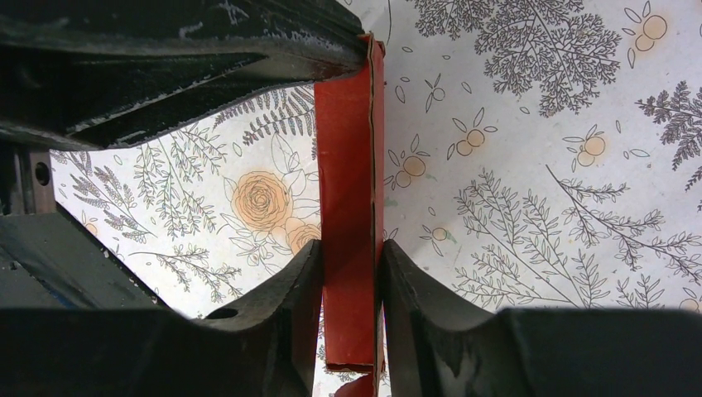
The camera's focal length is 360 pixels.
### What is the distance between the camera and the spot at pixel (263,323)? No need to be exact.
6 centimeters

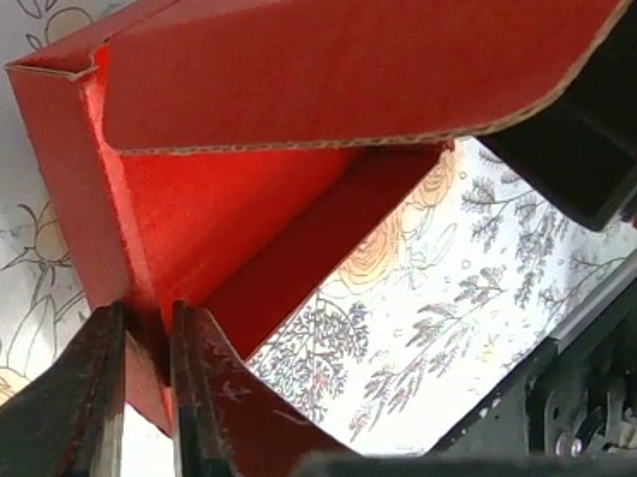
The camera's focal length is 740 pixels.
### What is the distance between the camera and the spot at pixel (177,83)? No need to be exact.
11 centimeters

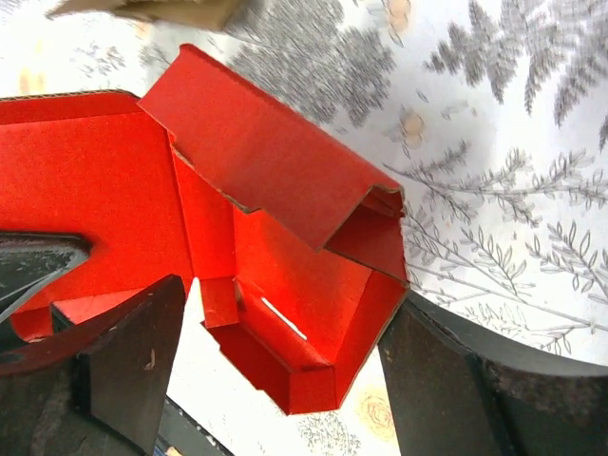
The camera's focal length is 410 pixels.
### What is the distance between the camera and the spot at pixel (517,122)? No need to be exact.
19 centimeters

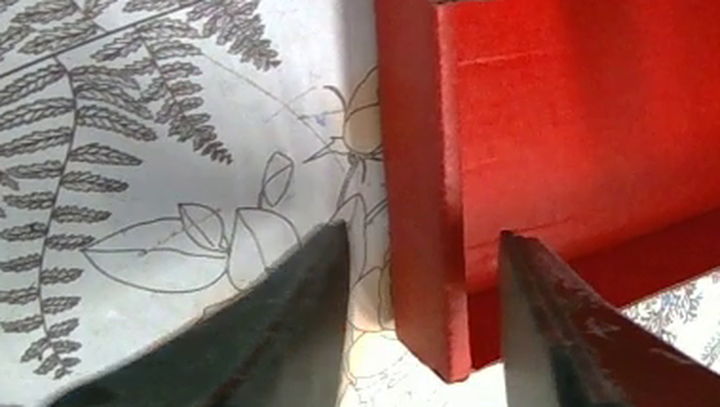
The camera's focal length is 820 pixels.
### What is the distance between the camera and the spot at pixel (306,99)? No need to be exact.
16 centimeters

